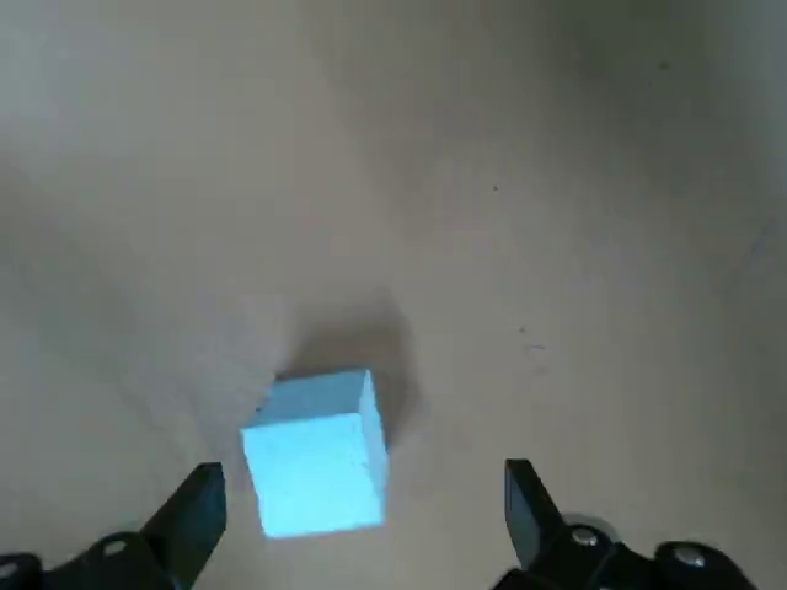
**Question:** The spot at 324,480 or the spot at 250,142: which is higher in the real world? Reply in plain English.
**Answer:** It's the spot at 324,480.

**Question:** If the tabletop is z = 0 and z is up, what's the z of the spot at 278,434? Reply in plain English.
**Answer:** It's 55 millimetres up.

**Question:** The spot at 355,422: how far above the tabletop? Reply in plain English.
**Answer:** Its height is 56 millimetres.

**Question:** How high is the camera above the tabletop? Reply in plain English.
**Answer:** It's 265 millimetres up.

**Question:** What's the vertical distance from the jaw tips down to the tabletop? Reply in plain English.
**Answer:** The tips are 123 millimetres up.

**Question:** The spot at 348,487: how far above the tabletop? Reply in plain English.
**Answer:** Its height is 57 millimetres.

